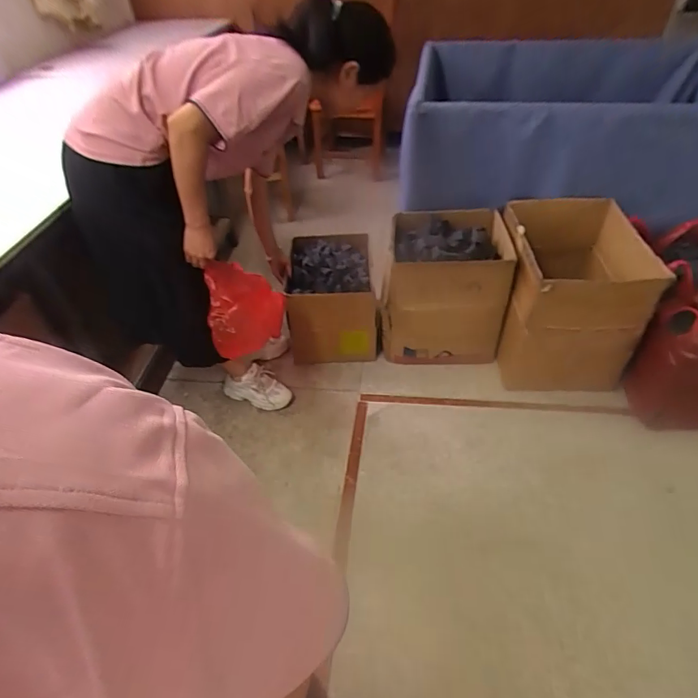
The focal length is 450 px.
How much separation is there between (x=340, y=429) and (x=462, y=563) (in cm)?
53.8

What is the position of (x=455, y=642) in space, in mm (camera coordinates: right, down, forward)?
(253, 699, 1071)

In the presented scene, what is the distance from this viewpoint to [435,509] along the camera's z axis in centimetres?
133.5

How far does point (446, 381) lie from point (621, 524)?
700 millimetres

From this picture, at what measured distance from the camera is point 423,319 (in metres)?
1.591

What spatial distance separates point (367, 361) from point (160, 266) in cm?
87.1

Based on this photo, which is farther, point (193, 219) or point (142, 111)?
point (193, 219)

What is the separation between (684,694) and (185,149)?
1.606 metres

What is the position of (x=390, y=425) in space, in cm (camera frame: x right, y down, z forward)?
(14.1, 25.9, 152.0)

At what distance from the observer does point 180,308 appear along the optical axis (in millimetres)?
1222

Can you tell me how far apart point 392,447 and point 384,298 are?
51.4 centimetres

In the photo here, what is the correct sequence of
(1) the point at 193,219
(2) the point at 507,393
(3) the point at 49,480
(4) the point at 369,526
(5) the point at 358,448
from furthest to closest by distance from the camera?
1. (2) the point at 507,393
2. (5) the point at 358,448
3. (4) the point at 369,526
4. (1) the point at 193,219
5. (3) the point at 49,480

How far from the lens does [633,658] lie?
1.021 metres

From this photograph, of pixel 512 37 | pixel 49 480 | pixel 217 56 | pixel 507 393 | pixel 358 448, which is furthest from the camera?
pixel 512 37

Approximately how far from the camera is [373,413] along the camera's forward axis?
154.6 centimetres

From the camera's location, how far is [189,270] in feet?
3.883

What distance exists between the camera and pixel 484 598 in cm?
113.8

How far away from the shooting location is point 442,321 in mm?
1567

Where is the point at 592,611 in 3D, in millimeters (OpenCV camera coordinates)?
(592, 639, 1093)

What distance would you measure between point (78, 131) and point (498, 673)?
1.510m

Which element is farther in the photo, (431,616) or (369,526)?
(369,526)

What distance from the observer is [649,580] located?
3.714ft

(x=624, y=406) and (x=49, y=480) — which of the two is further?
(x=624, y=406)
